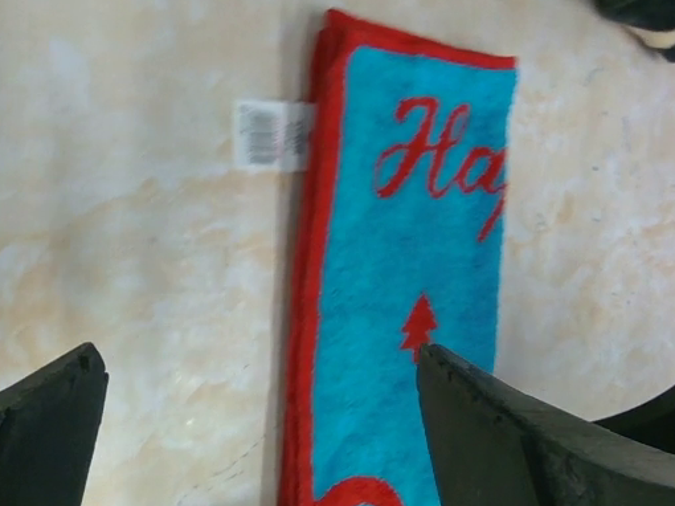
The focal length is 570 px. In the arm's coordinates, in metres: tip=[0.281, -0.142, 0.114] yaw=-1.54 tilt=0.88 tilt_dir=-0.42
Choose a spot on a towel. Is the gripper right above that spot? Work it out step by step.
Towel: at (400, 224)
Where the gripper would land: (146, 309)
Offset right in the image ≈ 0.123 m
Offset up in the image ≈ 0.035 m
Image right, in the arm's axes = (cos(yaw), sin(yaw)) = (cos(-1.54), sin(-1.54)) = (0.031, -1.000)
Image up, in the arm's axes = (-sin(yaw), cos(yaw)) = (1.000, 0.031)
Move = offset right × image right + offset up × image up = 0.123 × (0.031, -1.000) + 0.035 × (1.000, 0.031) = (0.039, -0.122) m
Target = tip + move = (0.281, -0.142) + (0.039, -0.122) = (0.320, -0.264) m
Distance to move = √(0.039² + (-0.122)²) = 0.128 m
Lined up (within 0.02 m)? 0.128 ≥ 0.02, so no
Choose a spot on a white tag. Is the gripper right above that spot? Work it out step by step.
White tag: at (271, 122)
Where the gripper would land: (146, 309)
Offset right in the image ≈ 0.056 m
Offset up in the image ≈ 0.079 m
Image right, in the arm's axes = (cos(yaw), sin(yaw)) = (cos(-1.54), sin(-1.54)) = (0.031, -1.000)
Image up, in the arm's axes = (-sin(yaw), cos(yaw)) = (1.000, 0.031)
Move = offset right × image right + offset up × image up = 0.056 × (0.031, -1.000) + 0.079 × (1.000, 0.031) = (0.081, -0.054) m
Target = tip + move = (0.281, -0.142) + (0.081, -0.054) = (0.362, -0.196) m
Distance to move = √(0.081² + (-0.054)²) = 0.097 m
Lined up (within 0.02 m)? 0.097 ≥ 0.02, so no
